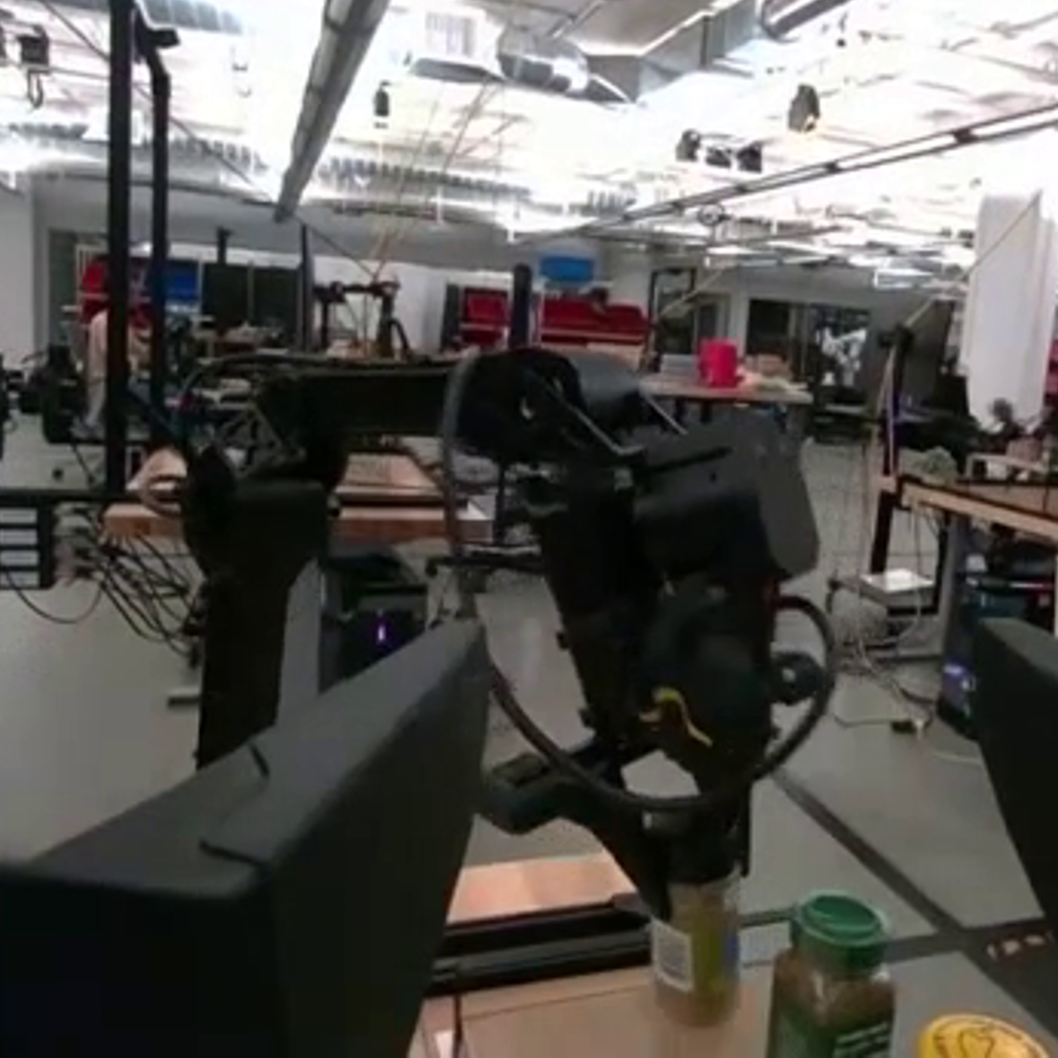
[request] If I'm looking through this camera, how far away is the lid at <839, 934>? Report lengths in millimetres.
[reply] About 441 mm.
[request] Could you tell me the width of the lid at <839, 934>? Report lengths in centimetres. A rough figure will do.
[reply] Maybe 4 cm.
